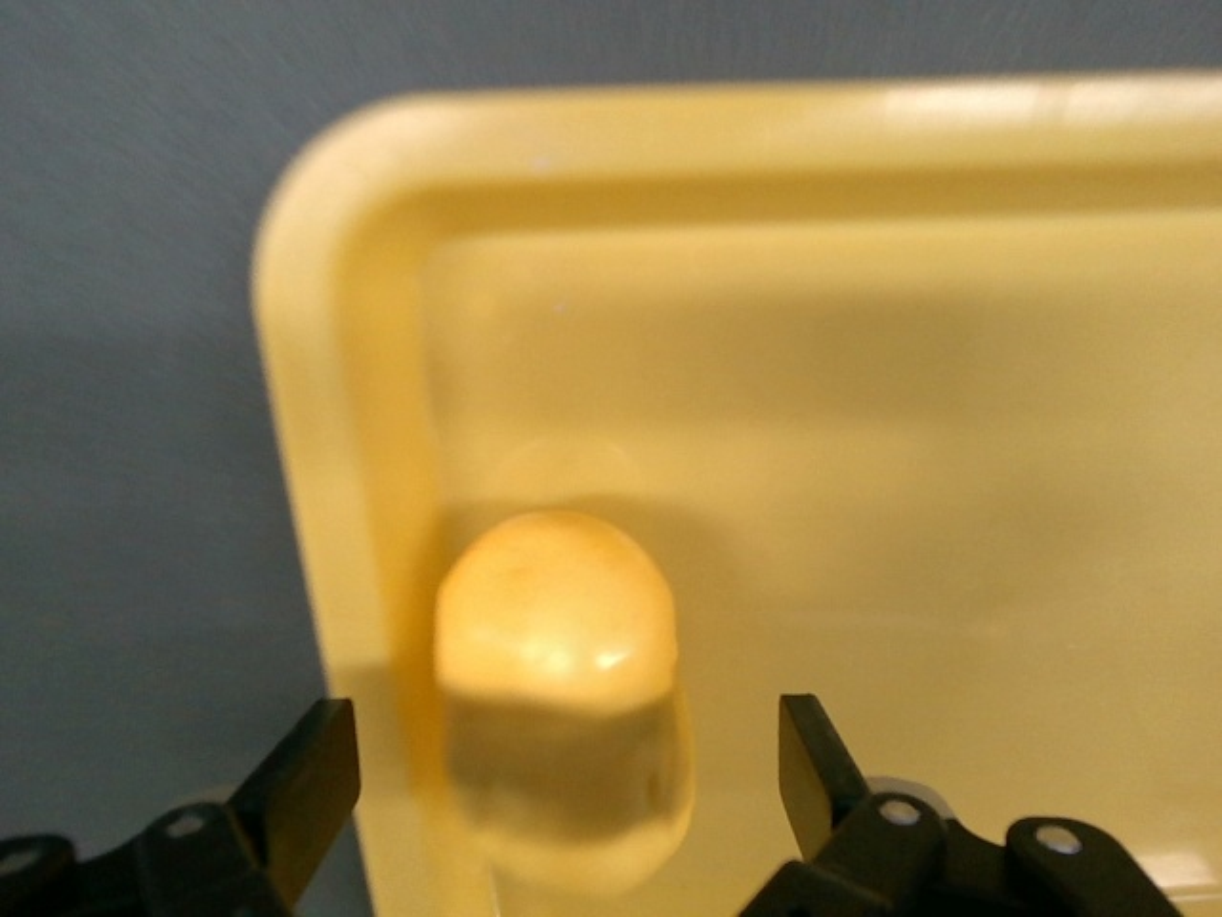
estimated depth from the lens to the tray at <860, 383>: 17.6 centimeters
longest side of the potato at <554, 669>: 7.9 centimeters
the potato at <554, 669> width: 5.4 centimeters
